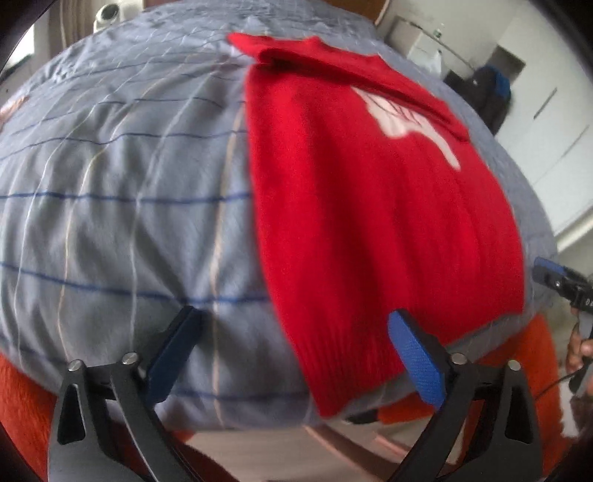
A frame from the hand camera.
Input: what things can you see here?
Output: red garment, striped bed cover, gripper fingers, another gripper, a hand, white cabinets
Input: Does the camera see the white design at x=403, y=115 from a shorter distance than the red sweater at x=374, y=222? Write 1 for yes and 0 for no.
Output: 0
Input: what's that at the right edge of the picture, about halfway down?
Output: part of another gripper with a blue tip, with a hand by it
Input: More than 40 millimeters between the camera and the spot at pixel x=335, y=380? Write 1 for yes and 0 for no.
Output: 1
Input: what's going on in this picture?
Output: a red knit garment with a white design is laid out on a grey bed cover with dark stripes, with gripper fingers in the foreground.
